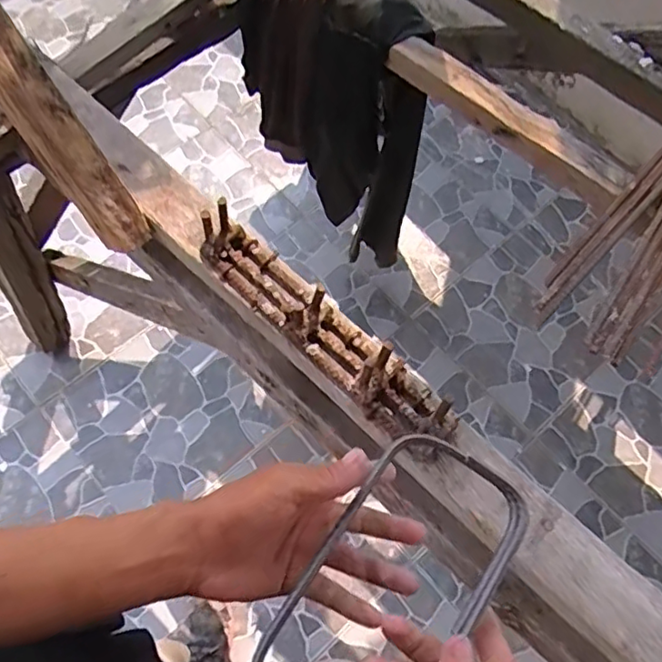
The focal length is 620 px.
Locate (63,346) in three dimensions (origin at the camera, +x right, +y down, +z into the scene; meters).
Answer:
(-0.655, 0.037, 1.517)

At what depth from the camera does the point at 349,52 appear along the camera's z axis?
88.2cm

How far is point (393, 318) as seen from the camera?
1.561 meters

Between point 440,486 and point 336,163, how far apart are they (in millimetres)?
641

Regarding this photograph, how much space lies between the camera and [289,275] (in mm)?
685

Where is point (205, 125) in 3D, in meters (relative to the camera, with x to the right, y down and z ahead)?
(-0.376, -0.615, 1.853)

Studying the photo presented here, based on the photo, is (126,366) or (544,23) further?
(126,366)

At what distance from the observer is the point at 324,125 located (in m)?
1.013

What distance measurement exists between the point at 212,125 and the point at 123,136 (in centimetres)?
117.5

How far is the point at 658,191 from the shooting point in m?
0.754

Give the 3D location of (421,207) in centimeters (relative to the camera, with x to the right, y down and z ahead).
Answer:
(24.3, -33.1, 167.0)

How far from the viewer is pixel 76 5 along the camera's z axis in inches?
72.50

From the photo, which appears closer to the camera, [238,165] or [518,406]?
[518,406]

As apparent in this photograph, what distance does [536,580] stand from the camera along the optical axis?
569 millimetres

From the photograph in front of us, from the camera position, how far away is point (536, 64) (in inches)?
44.70

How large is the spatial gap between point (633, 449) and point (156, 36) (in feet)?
4.289

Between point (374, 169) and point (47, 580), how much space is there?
94.9 centimetres

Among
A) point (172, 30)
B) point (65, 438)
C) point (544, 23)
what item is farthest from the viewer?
point (65, 438)

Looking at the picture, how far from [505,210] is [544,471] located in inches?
27.78

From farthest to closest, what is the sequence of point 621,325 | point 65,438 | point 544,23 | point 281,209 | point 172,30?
point 281,209
point 65,438
point 544,23
point 172,30
point 621,325

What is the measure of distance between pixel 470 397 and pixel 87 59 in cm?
105.2

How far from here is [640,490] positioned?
141.4 centimetres

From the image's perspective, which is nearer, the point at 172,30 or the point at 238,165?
the point at 172,30
